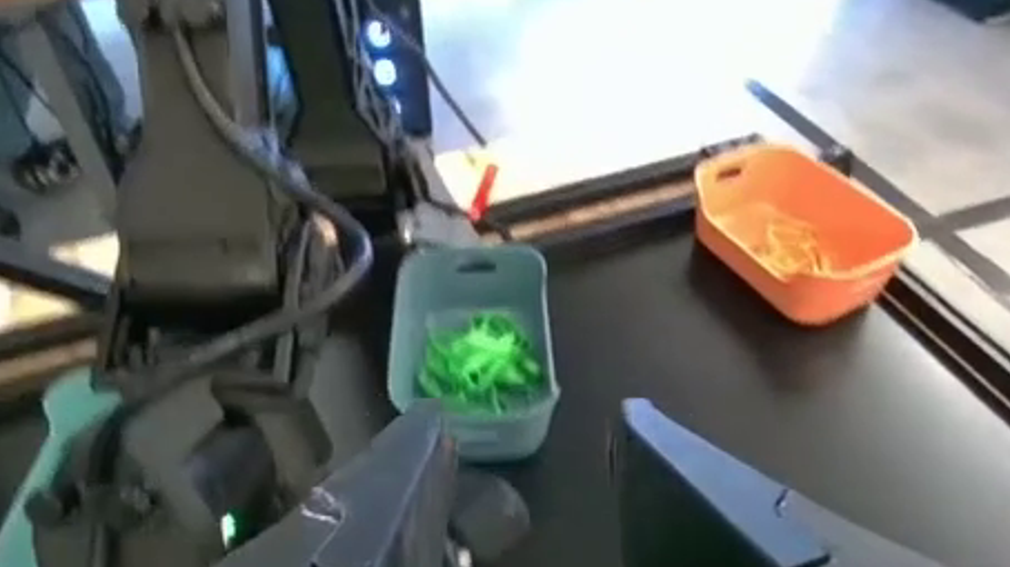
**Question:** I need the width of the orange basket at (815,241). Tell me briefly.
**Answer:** About 167 mm.

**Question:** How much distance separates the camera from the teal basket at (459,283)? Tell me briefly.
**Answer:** Maybe 544 mm.

